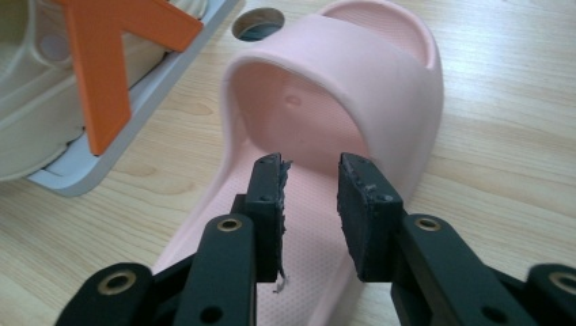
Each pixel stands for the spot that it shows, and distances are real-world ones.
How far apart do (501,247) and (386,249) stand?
0.347 feet

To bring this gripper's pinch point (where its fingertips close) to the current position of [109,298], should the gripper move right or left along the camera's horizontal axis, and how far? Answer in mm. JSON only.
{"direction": "left", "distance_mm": 41}

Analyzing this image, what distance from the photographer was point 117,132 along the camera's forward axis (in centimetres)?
20.8

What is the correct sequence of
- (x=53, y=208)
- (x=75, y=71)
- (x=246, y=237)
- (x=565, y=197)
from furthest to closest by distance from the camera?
(x=53, y=208), (x=75, y=71), (x=565, y=197), (x=246, y=237)

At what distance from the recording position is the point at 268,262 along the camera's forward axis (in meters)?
0.08

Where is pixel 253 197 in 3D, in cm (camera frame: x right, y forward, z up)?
(-0.9, 7.8, -0.9)

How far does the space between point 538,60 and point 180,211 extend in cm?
25.7

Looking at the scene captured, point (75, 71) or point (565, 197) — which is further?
point (75, 71)

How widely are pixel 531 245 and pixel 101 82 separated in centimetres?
25.8

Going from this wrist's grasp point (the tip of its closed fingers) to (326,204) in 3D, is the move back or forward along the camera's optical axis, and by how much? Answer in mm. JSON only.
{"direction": "forward", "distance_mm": 58}

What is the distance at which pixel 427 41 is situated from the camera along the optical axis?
16.6 centimetres

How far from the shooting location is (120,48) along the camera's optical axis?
0.634 feet

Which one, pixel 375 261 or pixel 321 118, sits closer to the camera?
pixel 375 261

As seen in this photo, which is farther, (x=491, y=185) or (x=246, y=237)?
(x=491, y=185)

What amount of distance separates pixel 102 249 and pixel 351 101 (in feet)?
0.56

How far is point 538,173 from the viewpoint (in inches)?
6.26

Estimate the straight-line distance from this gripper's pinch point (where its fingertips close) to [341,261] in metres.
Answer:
0.06

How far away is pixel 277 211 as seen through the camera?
0.249ft

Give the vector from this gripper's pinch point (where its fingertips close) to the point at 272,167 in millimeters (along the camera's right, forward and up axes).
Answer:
(-14, -18, 5)

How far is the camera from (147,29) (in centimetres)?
20.8

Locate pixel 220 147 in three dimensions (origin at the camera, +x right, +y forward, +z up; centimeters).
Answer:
(-4.6, 20.4, 1.1)

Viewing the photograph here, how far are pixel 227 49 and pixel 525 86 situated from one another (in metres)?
0.22

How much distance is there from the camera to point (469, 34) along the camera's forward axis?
22.1cm

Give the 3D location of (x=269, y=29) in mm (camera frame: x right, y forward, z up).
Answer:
(-16, 274, 124)

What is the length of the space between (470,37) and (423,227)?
21.3cm

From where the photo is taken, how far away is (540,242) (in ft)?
0.47

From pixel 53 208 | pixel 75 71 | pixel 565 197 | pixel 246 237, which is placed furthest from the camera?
pixel 53 208
